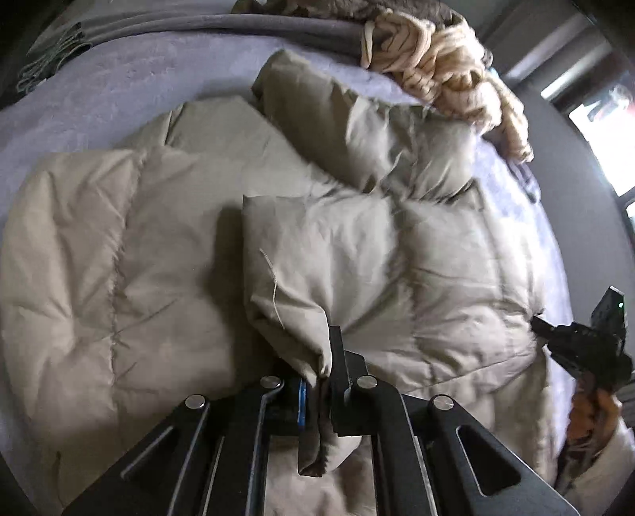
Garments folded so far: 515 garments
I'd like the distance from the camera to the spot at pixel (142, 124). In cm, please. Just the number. 14.2
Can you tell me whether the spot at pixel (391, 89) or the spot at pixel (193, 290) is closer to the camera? spot at pixel (193, 290)
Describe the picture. A black gripper pinches the edge of a beige quilted garment lying on a pale purple surface, with a chunky rope-like knit at the top and a hand holding a black device on the right.
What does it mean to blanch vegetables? Boil briefly, then cool in ice water
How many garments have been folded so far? So far, 515 garments have been folded.
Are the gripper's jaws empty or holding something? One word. Holding
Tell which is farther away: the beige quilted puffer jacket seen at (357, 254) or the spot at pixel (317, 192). spot at pixel (317, 192)
